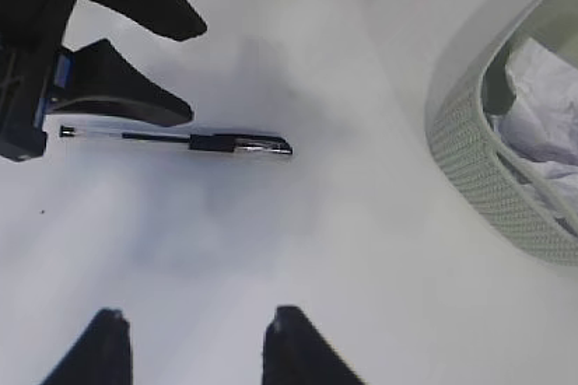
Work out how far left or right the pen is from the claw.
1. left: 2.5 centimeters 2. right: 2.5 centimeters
2
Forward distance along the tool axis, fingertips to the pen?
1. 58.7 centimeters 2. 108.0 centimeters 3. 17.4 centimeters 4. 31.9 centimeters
4
